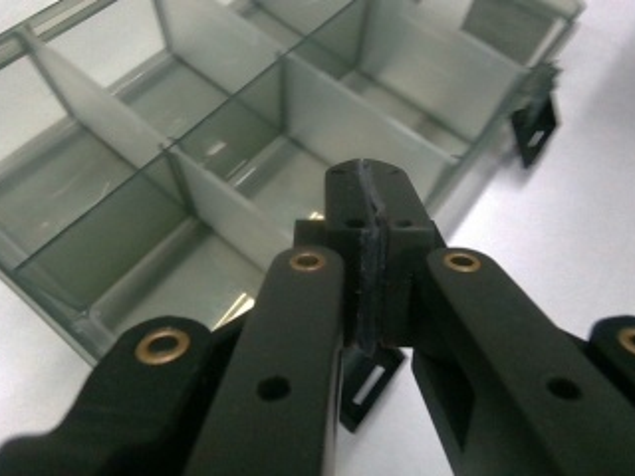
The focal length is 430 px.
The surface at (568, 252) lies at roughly 161 millimeters from the camera.
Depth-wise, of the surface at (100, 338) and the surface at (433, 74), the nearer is the surface at (100, 338).
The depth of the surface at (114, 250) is 128 millimeters.
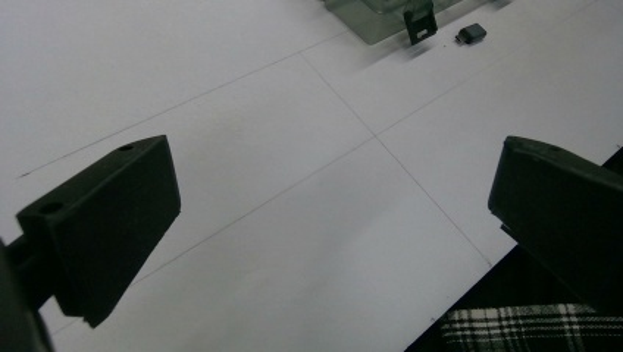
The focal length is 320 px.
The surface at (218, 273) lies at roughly 172 millimeters from the camera.
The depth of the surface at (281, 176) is 201 millimeters.
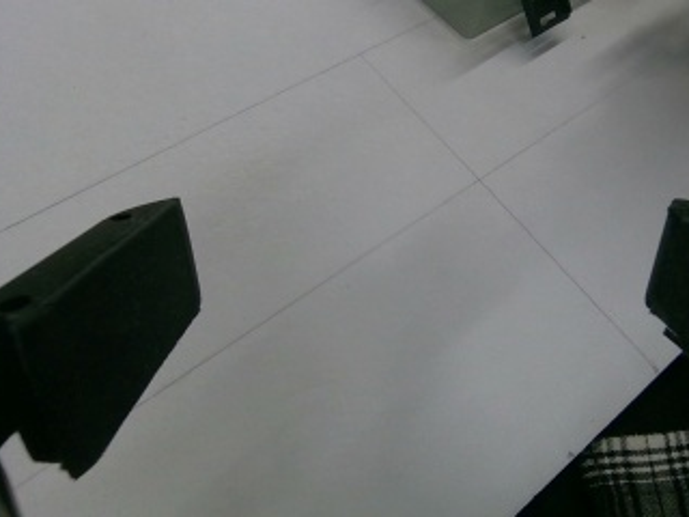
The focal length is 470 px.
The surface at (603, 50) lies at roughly 240 millimeters from the camera.
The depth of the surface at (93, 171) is 212 millimeters.
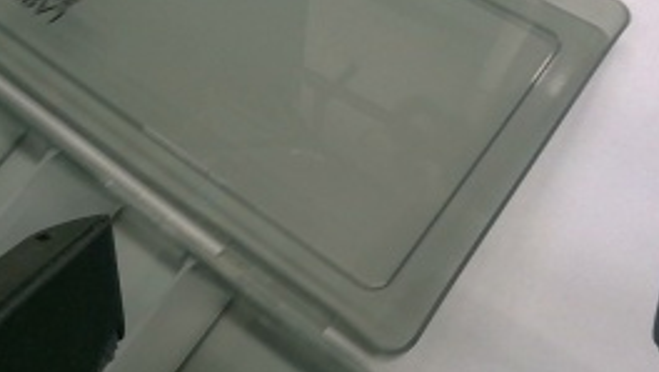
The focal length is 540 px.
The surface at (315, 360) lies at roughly 154 millimeters from the camera.
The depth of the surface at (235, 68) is 192 millimeters.
